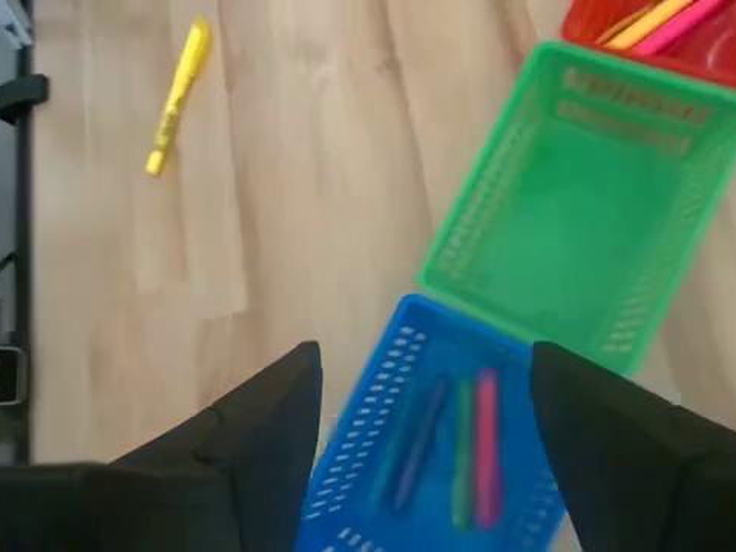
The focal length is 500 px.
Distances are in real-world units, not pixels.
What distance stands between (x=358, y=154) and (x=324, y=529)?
0.791 feet

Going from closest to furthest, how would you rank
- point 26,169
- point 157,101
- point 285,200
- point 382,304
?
1. point 382,304
2. point 285,200
3. point 157,101
4. point 26,169

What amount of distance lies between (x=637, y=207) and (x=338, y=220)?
0.189 m

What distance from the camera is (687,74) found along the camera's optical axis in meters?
0.242

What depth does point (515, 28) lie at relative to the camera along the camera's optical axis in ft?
1.098

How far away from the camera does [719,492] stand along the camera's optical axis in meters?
0.053

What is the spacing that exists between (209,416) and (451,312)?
193 millimetres

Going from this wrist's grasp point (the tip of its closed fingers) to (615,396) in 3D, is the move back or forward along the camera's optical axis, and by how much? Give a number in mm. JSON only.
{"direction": "back", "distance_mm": 32}

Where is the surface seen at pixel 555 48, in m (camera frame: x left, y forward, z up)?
(-0.101, 0.263, 0.122)

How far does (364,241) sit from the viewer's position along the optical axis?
33.7 cm

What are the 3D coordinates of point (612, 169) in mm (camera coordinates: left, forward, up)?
(-149, 296, 65)

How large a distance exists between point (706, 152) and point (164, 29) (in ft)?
1.391

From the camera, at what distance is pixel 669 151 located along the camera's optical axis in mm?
282

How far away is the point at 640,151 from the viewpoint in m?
0.292

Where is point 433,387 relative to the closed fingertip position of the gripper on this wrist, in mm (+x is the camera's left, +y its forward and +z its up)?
(-26, 191, -48)

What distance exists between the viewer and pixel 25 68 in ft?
1.560

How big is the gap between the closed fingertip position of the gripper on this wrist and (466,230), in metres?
0.187

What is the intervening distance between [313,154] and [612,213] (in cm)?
20.6

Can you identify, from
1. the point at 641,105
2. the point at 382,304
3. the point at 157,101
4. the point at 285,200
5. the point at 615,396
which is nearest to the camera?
the point at 615,396

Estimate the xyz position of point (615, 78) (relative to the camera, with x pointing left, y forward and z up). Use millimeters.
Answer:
(-132, 260, 105)

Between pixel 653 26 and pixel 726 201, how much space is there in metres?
0.115

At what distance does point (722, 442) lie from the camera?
0.061 metres

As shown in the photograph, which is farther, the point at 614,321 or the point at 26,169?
the point at 26,169

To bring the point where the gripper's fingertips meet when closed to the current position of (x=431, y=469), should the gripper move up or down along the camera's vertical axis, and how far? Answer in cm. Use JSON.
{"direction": "down", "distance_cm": 9.6}

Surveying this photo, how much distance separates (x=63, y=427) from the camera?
38.1cm

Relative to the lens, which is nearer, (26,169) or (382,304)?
(382,304)

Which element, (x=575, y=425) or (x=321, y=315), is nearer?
(x=575, y=425)
